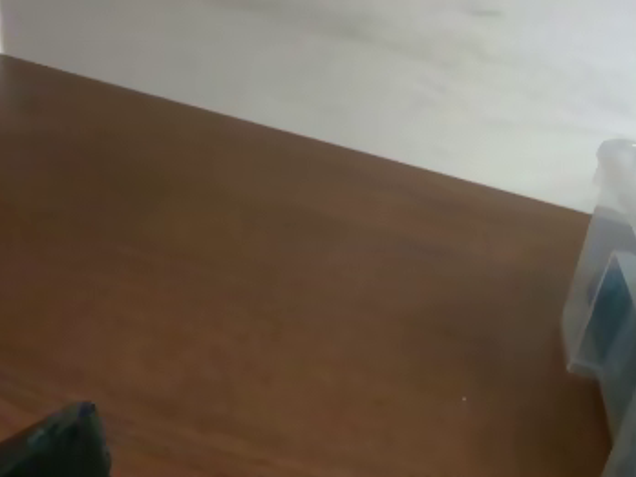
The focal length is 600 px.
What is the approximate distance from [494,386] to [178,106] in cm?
47.3

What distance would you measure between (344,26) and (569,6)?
0.22m

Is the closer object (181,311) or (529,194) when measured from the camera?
(181,311)

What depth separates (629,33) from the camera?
509 millimetres

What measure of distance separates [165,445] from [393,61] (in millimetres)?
430

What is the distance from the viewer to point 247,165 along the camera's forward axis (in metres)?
0.57

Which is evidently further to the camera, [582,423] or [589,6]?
[589,6]

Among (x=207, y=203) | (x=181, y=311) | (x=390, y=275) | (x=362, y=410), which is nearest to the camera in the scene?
(x=362, y=410)

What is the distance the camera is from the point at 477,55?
1.847 feet

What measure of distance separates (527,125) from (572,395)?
31.1 cm

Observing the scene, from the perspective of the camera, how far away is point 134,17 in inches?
26.06

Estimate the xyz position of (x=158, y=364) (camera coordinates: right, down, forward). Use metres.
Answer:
(-0.087, 0.070, 0.345)

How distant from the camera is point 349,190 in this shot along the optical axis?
558 mm

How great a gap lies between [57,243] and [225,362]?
16.1 centimetres

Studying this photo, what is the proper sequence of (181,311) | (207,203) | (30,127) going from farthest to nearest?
(30,127), (207,203), (181,311)

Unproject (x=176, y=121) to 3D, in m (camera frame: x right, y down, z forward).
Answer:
(-0.145, -0.122, 0.639)

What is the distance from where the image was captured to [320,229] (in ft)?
1.61

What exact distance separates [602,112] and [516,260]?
18.8 centimetres

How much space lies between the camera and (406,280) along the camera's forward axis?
44.5cm

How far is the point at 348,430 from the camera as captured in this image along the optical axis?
0.32 metres

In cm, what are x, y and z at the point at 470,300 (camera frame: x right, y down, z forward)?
(11.4, 4.6, 43.4)

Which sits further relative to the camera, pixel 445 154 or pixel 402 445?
pixel 445 154

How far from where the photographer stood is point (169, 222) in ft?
1.55
